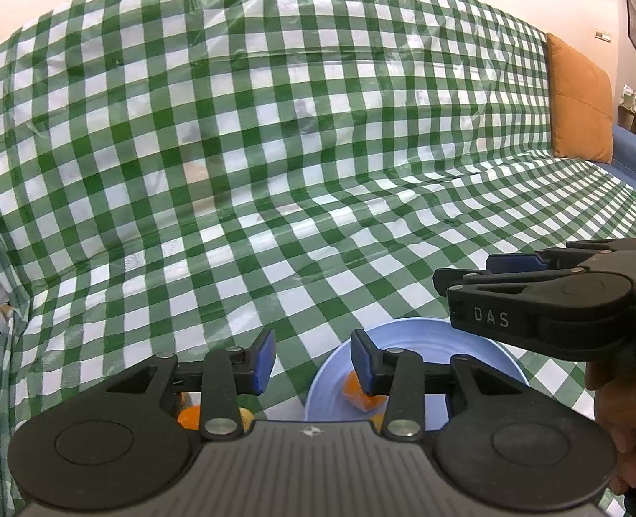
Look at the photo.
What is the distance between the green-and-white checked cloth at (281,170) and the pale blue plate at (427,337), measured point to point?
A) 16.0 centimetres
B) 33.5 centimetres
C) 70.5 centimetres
B) 33.5 centimetres
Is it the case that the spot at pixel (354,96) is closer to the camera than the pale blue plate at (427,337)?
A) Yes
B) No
B) No
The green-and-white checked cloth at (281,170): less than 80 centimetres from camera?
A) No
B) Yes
B) Yes
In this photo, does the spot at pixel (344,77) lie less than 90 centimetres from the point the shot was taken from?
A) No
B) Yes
B) Yes
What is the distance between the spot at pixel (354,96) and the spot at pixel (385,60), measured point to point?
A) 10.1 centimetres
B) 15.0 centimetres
A) 10.1 centimetres
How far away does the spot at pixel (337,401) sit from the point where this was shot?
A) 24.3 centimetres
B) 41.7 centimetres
A) 24.3 centimetres
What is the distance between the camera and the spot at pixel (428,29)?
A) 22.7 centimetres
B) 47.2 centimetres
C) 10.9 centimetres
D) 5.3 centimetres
B) 47.2 centimetres
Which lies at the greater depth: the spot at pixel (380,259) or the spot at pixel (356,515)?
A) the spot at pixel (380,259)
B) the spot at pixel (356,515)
A) the spot at pixel (380,259)
